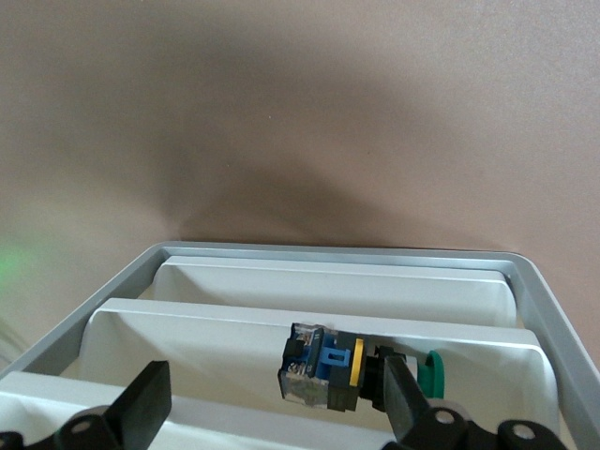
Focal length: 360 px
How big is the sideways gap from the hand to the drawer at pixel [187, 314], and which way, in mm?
57 millimeters left.
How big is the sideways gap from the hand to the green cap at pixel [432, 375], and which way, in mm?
71 millimeters right.
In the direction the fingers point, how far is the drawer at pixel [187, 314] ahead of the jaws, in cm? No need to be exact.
~5 centimeters.
